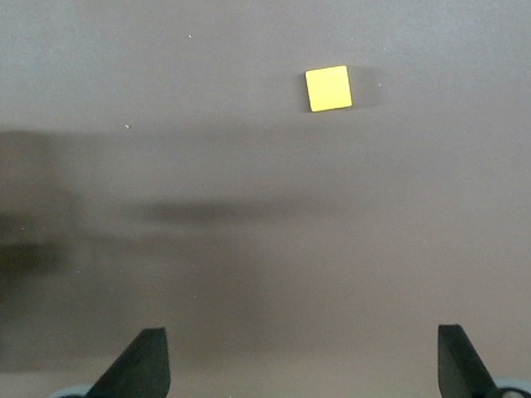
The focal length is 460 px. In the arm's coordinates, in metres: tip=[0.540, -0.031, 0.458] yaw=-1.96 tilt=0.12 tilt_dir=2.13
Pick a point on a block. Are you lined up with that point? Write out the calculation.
Block: pixel (328, 89)
Where the gripper would land: (345, 138)
Offset right in the picture ≈ -0.017 m
Offset up in the picture ≈ 0.068 m
Picture right, in the arm's axes = (cos(yaw), sin(yaw)) = (cos(-1.96), sin(-1.96)) = (-0.379, -0.925)
Picture up, in the arm's axes = (-sin(yaw), cos(yaw)) = (0.925, -0.379)
Move = offset right × picture right + offset up × picture up = -0.017 × (-0.379, -0.925) + 0.068 × (0.925, -0.379) = (0.069, -0.010) m
Goal = tip + move = (0.540, -0.031) + (0.069, -0.010) = (0.609, -0.041) m
Length of the move = √(0.069² + (-0.010)²) = 0.070 m
Lined up (within 0.02 m)? 0.070 ≥ 0.02, so no
